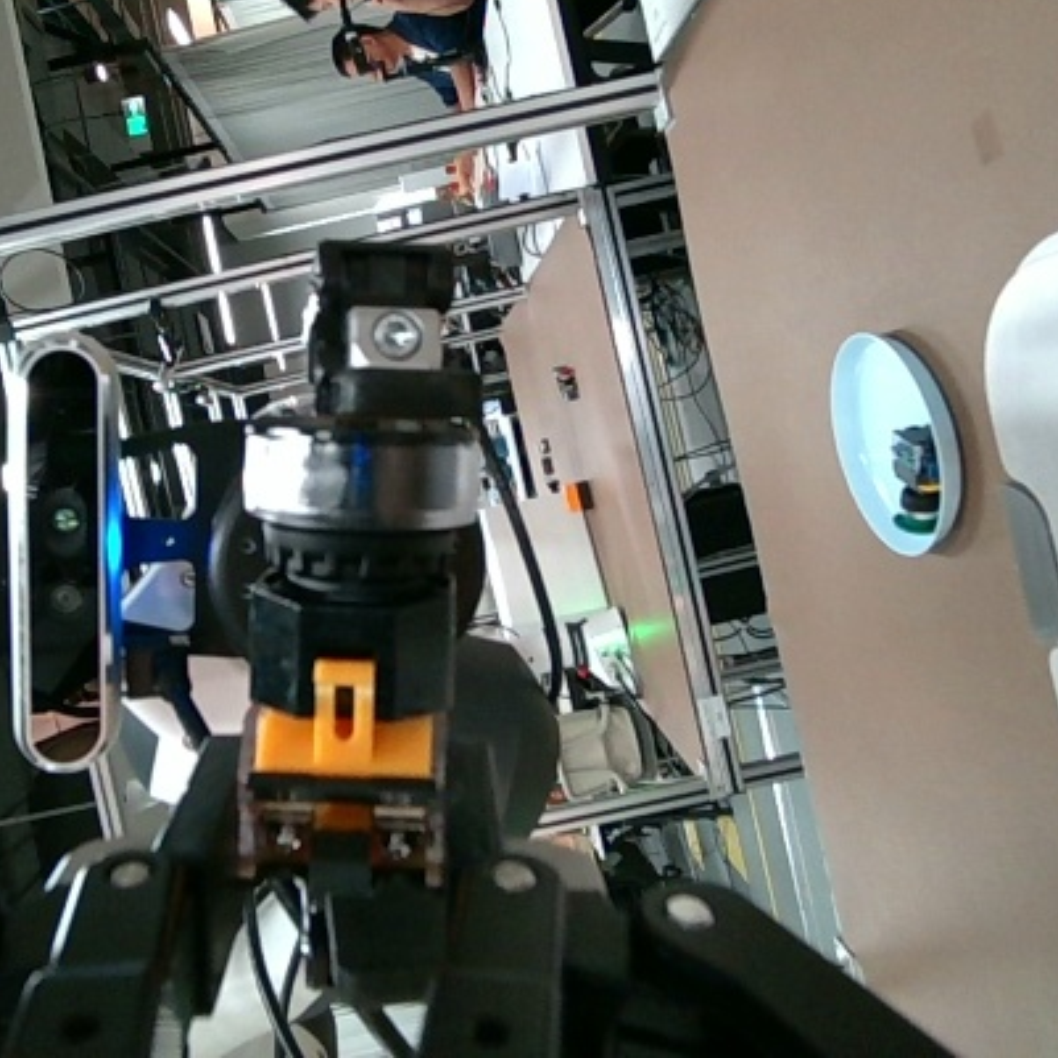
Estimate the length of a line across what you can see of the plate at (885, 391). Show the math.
Real span ≈ 18.0 cm
Edges: (869, 333), (924, 553)
Apparent span = √((924 − 869)² + (553 − 333)²) = 227 px
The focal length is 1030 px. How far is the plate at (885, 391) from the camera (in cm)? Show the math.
Distance from the camera = focal length × real span ÷ apparent span = 1030 × 18.0 ÷ 227 = 81.7 cm
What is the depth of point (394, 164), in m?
1.30
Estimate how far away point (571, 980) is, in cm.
10.6
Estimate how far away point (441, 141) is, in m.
1.29
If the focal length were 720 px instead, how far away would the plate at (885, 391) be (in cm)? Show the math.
Distance from the camera = focal length × real span ÷ apparent span = 720 × 18.0 ÷ 227 = 57.1 cm
